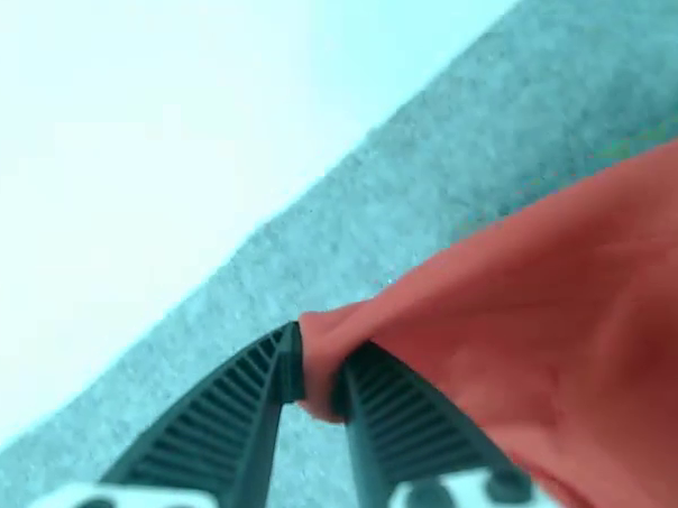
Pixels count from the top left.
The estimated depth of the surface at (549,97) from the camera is 0.280 m.
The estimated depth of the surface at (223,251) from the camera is 0.375 m.
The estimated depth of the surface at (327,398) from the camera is 0.123 m.
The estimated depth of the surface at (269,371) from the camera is 0.110 m.
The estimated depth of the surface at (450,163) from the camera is 0.302 m.
